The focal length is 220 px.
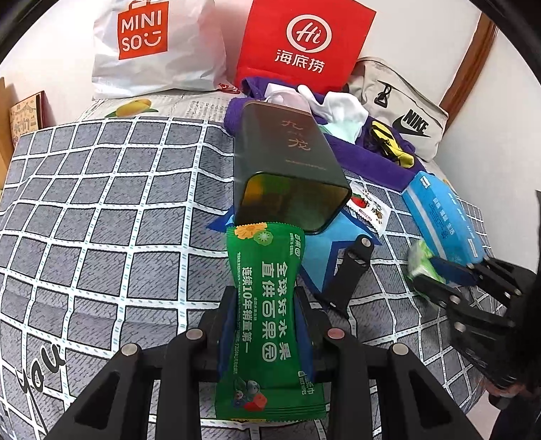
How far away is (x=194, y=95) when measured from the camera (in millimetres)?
318

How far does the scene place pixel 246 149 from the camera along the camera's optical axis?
0.15 metres

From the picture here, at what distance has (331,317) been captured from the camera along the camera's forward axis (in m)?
0.14

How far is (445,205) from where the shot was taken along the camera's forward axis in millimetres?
217

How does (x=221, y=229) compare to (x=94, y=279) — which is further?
(x=221, y=229)

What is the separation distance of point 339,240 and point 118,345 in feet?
0.65

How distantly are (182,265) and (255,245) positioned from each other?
5.3cm

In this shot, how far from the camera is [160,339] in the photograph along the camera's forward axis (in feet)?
0.34

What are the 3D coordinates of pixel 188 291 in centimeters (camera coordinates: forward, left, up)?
(12.7, 5.3, -4.5)

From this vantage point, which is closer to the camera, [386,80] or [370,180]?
[370,180]

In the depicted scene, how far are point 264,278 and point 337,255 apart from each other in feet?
0.30

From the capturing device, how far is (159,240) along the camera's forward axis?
0.14 meters

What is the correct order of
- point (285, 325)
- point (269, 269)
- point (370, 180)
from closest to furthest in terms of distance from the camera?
point (285, 325)
point (269, 269)
point (370, 180)

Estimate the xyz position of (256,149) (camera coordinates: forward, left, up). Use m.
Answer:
(0.145, 0.009, 0.049)

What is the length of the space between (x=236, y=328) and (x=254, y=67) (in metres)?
0.43

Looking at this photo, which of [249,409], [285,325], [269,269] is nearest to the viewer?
[249,409]

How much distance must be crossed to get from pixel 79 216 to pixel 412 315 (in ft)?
1.04

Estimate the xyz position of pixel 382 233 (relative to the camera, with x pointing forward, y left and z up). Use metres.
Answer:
(0.222, -0.126, -0.013)

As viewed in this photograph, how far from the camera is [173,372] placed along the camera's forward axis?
51 mm

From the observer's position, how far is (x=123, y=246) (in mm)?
132

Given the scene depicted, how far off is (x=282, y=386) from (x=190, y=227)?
123mm

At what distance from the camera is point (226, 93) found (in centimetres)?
34.6

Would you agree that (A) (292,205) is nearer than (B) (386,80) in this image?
Yes
